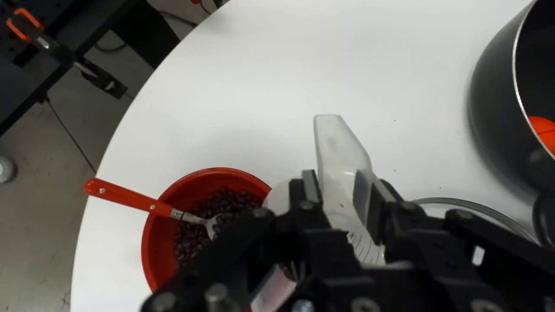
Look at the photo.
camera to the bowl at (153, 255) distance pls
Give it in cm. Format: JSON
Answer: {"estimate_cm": 33.4}
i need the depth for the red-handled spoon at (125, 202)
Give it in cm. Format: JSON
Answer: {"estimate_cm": 31.4}
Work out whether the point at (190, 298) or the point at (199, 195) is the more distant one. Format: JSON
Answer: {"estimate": "point at (199, 195)"}
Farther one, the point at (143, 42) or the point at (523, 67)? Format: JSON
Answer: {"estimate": "point at (143, 42)"}
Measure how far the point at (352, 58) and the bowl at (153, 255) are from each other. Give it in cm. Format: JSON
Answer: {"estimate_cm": 33.3}
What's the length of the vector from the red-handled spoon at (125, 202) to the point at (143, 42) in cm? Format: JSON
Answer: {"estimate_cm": 35.3}
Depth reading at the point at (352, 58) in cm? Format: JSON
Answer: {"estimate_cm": 41.1}
